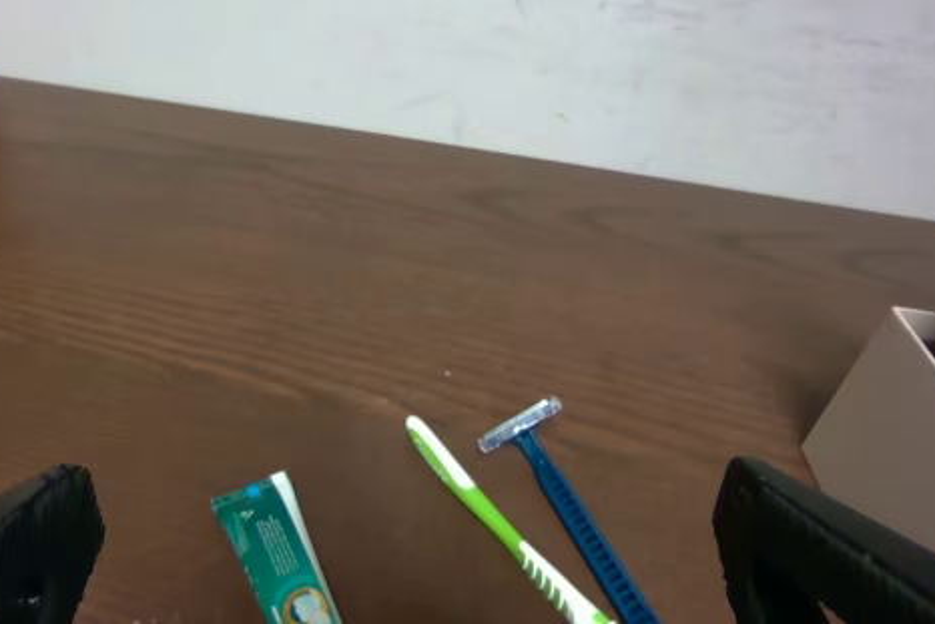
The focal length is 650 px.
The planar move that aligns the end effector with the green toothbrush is 3 inches right and 6 inches down.
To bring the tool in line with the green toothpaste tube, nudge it left.
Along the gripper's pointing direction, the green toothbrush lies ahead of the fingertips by 4 inches.
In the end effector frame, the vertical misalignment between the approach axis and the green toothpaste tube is 5 inches down.
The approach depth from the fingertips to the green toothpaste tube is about 5 inches.
